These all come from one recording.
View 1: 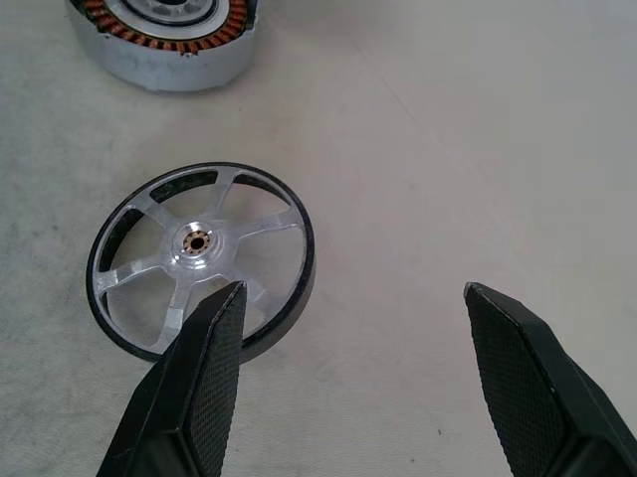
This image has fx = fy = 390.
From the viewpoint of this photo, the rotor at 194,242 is 150 millimeters away.
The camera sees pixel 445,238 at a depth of 193 millimeters.
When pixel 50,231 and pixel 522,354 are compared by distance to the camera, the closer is pixel 522,354.
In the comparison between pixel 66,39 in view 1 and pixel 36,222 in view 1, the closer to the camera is pixel 36,222 in view 1.
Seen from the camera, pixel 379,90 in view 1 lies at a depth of 230 millimeters.
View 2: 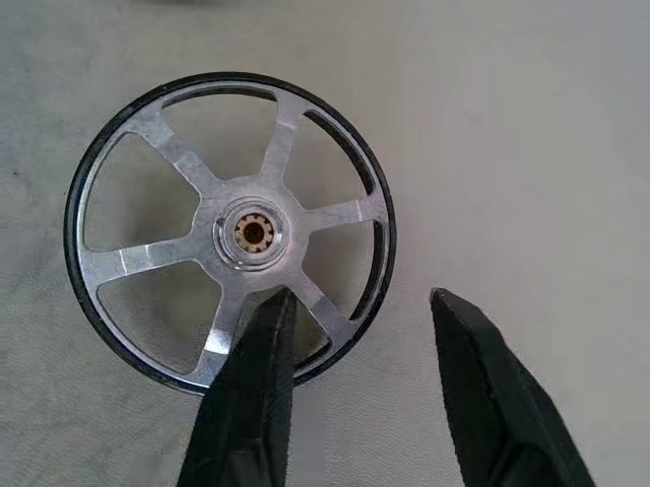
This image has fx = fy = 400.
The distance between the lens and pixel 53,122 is 120 millimeters.
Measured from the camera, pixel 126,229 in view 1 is 153 millimeters away.
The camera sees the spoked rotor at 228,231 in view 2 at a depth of 99 millimeters.
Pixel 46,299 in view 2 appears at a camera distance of 110 millimeters.
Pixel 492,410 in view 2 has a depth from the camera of 65 millimeters.
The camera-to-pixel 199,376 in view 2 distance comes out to 97 millimeters.
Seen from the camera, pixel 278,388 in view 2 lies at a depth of 72 millimeters.
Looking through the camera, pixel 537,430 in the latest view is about 62 millimeters away.
